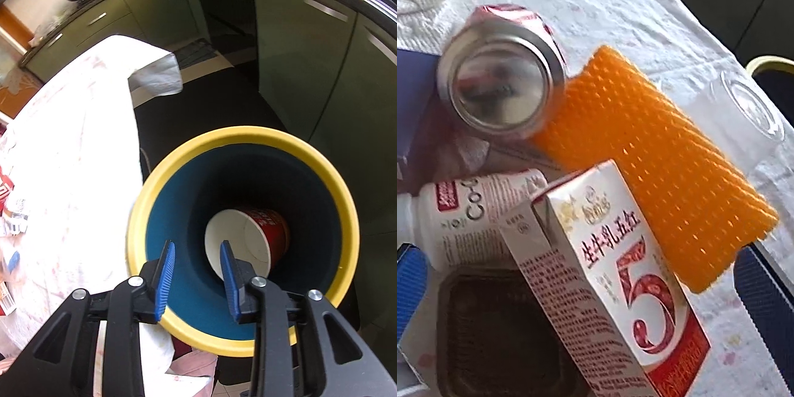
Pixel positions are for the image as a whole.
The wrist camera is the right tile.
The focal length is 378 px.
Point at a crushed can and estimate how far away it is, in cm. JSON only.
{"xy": [502, 75], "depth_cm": 17.4}
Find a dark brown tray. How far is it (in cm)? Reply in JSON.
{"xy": [505, 344], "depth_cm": 16.7}
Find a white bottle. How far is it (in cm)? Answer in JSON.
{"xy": [462, 210], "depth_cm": 17.6}
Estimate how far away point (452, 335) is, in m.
0.159
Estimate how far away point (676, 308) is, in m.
0.160
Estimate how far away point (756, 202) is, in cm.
16.4
